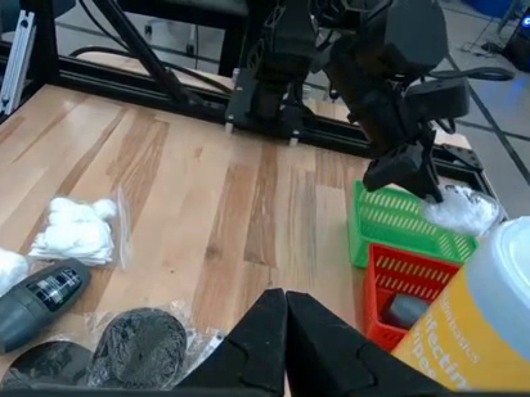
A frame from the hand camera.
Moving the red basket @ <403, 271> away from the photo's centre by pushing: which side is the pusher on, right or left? left
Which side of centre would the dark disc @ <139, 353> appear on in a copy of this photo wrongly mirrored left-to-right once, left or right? right
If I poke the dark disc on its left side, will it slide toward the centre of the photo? yes
